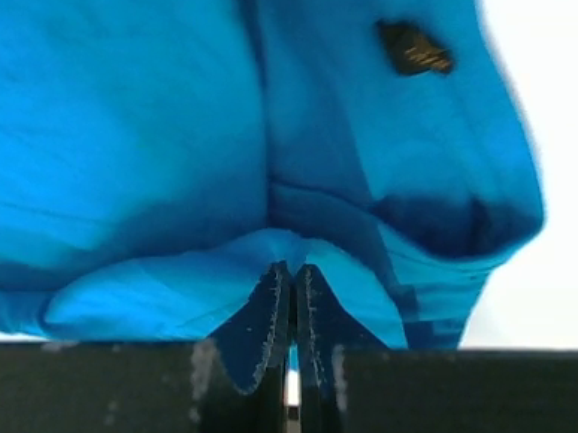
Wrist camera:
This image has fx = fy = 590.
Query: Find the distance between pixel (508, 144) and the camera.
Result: ~156 millimetres
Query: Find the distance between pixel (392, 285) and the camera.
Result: ~218 millimetres
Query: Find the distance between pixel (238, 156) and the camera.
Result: ~173 millimetres
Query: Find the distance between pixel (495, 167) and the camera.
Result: ~164 millimetres
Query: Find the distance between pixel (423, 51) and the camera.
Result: ~130 millimetres
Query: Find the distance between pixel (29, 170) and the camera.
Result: ~201 millimetres
